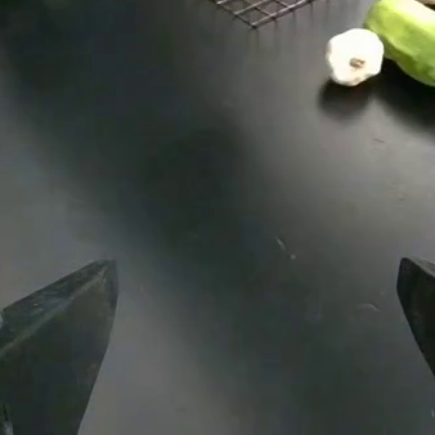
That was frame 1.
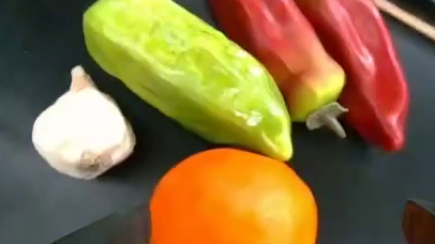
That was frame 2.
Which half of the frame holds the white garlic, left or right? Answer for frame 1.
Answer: Right
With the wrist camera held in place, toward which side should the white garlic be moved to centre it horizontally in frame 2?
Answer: Right
